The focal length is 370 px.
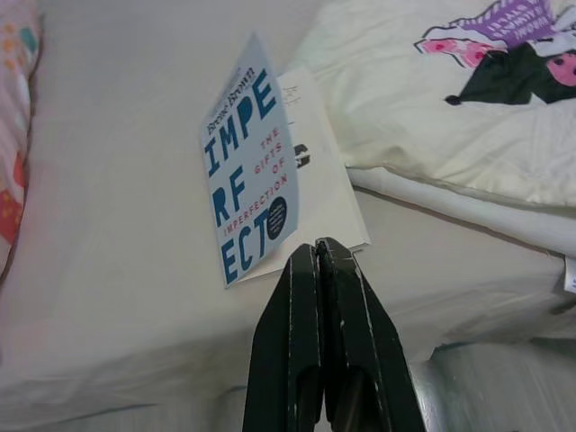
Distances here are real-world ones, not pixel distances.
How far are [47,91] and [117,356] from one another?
46.2 cm

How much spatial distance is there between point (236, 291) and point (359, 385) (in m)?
0.315

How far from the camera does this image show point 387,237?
366 mm

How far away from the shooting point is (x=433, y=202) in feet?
1.147

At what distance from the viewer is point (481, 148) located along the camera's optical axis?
33.2 centimetres

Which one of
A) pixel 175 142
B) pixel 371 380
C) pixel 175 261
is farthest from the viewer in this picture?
pixel 175 142

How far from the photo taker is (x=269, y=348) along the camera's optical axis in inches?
2.78

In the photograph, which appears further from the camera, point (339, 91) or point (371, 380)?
point (339, 91)

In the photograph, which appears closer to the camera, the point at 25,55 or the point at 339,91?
the point at 339,91

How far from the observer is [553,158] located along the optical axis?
32.0 centimetres

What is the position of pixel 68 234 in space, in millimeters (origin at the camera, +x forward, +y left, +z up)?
(454, 274, -21)

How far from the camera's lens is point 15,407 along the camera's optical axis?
403mm

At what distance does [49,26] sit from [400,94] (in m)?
0.699

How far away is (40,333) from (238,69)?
1.151ft

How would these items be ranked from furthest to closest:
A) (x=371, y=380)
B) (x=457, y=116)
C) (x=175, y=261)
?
(x=175, y=261)
(x=457, y=116)
(x=371, y=380)

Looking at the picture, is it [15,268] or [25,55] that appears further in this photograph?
[25,55]

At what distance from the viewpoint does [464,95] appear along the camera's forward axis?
35.9 centimetres

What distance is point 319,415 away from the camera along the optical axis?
7.2 cm

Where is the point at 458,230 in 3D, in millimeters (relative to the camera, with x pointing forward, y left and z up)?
(359, -161, -13)

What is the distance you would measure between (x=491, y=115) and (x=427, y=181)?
0.088 m

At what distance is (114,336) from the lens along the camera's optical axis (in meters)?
0.385

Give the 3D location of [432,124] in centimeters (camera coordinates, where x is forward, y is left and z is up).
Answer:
(34.4, -13.0, 8.6)

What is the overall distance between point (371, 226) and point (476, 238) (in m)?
0.099
